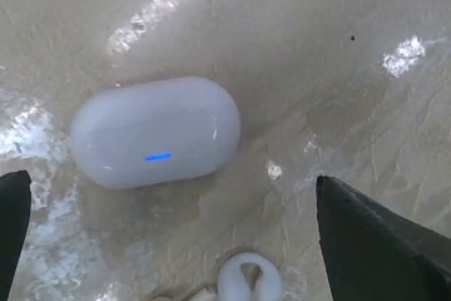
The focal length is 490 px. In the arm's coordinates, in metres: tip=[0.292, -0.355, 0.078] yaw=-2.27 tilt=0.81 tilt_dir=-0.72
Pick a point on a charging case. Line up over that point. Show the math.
Charging case: pixel (172, 129)
Going straight down, the gripper lands at: (174, 162)
Error right in the picture ≈ 0.000 m
Error up in the picture ≈ 0.013 m
Picture right, in the arm's axes = (cos(yaw), sin(yaw)) = (cos(-2.27), sin(-2.27)) = (-0.644, -0.765)
Picture up, in the arm's axes = (-sin(yaw), cos(yaw)) = (0.765, -0.644)
Move = error right × picture right + error up × picture up = 0.000 × (-0.644, -0.765) + 0.013 × (0.765, -0.644) = (0.010, -0.008) m
Target = tip + move = (0.292, -0.355) + (0.010, -0.008) = (0.302, -0.363) m
Distance to move = √(0.010² + (-0.008)²) = 0.013 m
Lined up to begin with (within 0.02 m)? 0.013 < 0.02, so yes
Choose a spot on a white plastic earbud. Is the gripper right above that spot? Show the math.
White plastic earbud: pixel (233, 286)
Going straight down, the gripper lands at: (174, 162)
Error right in the picture ≈ 0.025 m
Error up in the picture ≈ -0.055 m
Picture right, in the arm's axes = (cos(yaw), sin(yaw)) = (cos(-2.27), sin(-2.27)) = (-0.644, -0.765)
Picture up, in the arm's axes = (-sin(yaw), cos(yaw)) = (0.765, -0.644)
Move = error right × picture right + error up × picture up = 0.025 × (-0.644, -0.765) + (-0.055) × (0.765, -0.644) = (-0.058, 0.016) m
Target = tip + move = (0.292, -0.355) + (-0.058, 0.016) = (0.234, -0.339) m
Distance to move = √((-0.058)² + 0.016²) = 0.060 m
Lined up (within 0.02 m)? 0.060 ≥ 0.02, so no
